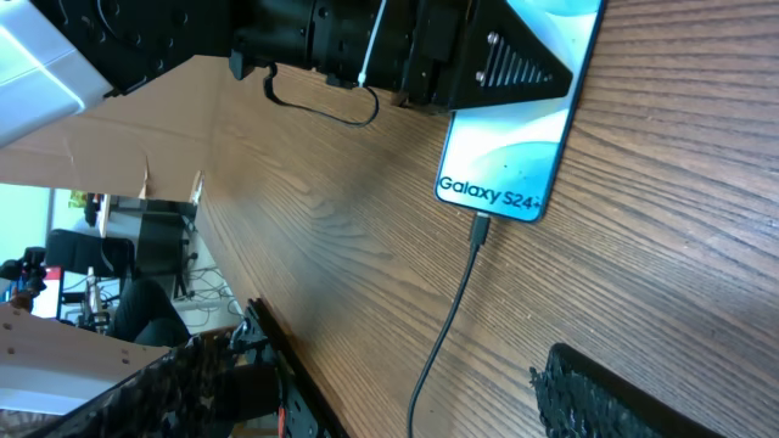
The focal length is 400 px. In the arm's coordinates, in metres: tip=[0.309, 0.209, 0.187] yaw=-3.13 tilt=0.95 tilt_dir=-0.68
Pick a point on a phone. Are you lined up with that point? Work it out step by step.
Phone: pixel (504, 145)
Where the gripper would land, going straight down: (636, 305)
Error right in the image ≈ -0.078 m
Error up in the image ≈ 0.111 m
Image right, in the arm's axes = (cos(yaw), sin(yaw)) = (cos(-3.13), sin(-3.13)) = (-1.000, -0.012)
Image up, in the arm's axes = (-sin(yaw), cos(yaw)) = (0.012, -1.000)
Move = error right × image right + error up × image up = -0.078 × (-1.000, -0.012) + 0.111 × (0.012, -1.000) = (0.079, -0.110) m
New position = tip + move = (0.309, 0.209) + (0.079, -0.110) = (0.388, 0.099) m
Distance to move = √(0.079² + (-0.110)²) = 0.135 m
Lined up (within 0.02 m)? 0.135 ≥ 0.02, so no
